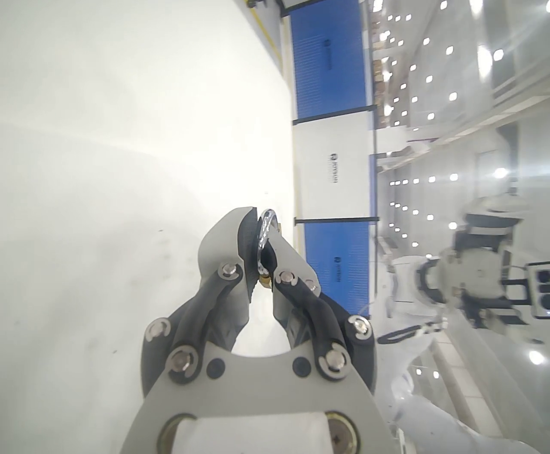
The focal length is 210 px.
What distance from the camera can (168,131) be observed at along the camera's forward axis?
0.18m

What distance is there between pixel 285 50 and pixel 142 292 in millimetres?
3696

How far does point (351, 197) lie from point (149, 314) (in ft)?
10.09

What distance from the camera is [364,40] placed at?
2.40m

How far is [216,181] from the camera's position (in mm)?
250

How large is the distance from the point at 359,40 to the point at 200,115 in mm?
3361

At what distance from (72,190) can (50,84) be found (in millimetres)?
60

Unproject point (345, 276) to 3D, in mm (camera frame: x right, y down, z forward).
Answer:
(1236, 778, 3213)

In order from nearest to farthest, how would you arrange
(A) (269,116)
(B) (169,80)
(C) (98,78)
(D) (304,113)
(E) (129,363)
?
(C) (98,78), (E) (129,363), (B) (169,80), (A) (269,116), (D) (304,113)

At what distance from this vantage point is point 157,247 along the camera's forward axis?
172mm

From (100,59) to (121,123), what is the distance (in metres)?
0.04

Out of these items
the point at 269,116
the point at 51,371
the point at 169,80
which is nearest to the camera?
the point at 51,371

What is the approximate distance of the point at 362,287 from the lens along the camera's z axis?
3132 millimetres

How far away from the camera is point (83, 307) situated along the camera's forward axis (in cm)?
12.1

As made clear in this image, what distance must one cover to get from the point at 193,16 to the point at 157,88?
0.11 meters

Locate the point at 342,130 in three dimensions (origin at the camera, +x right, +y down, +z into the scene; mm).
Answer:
(1030, -1310, 2748)

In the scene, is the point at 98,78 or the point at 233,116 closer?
the point at 98,78

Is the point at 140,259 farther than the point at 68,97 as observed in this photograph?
Yes

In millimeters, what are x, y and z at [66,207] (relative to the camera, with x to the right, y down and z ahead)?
(-117, -12, 113)

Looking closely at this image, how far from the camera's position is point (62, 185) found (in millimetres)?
111

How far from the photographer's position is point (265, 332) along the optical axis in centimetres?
43.9

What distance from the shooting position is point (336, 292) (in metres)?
3.34
